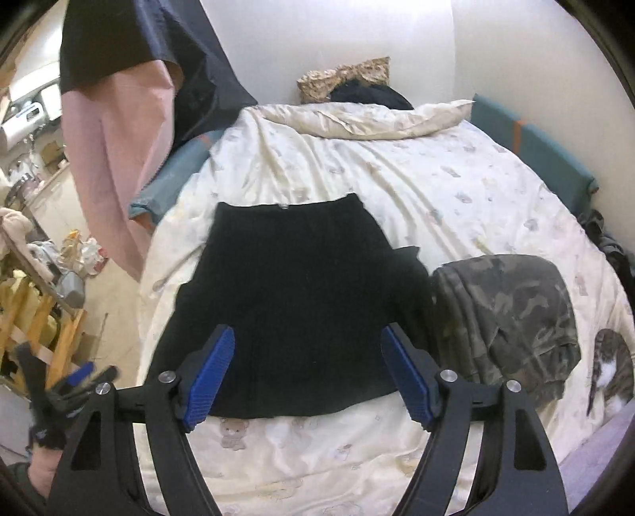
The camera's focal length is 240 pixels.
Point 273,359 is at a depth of 38.3 cm.
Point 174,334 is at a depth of 41.6 cm.
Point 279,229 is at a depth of 59.6 cm.
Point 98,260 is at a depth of 144.5 cm.
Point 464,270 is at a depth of 35.2 cm.
